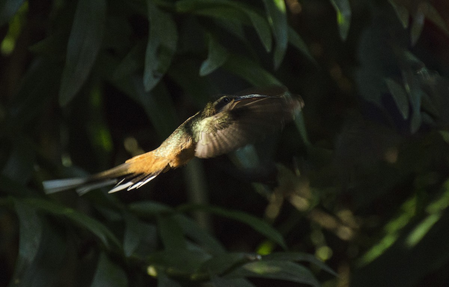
<question>Determine the length of the hummingbird.</question>
<answer>0.145 m.</answer>
<question>Where along the depth axis is the hummingbird, counting from the camera?</question>
<answer>0.389 m.</answer>
